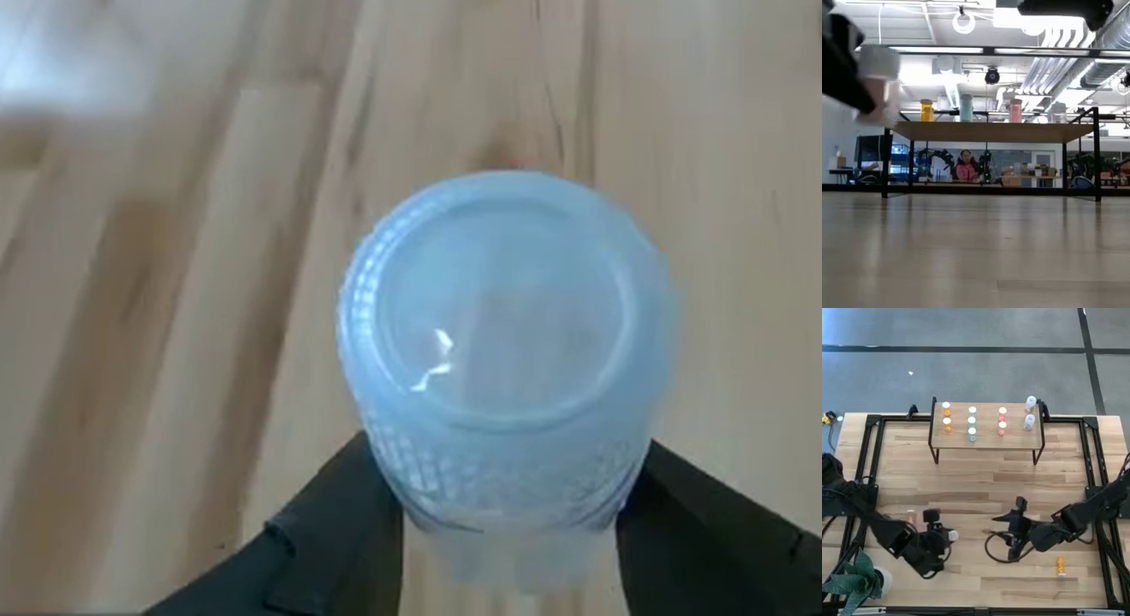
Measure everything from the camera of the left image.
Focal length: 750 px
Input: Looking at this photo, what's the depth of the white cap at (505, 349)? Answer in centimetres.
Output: 7.5 centimetres
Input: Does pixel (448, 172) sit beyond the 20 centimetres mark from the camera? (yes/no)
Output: Yes
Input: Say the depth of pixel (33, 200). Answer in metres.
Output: 0.307 metres
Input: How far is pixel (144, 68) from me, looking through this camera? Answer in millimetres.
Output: 324 millimetres
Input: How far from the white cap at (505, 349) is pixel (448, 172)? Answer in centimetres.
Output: 18.0 centimetres
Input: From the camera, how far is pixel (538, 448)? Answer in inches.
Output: 2.8 inches
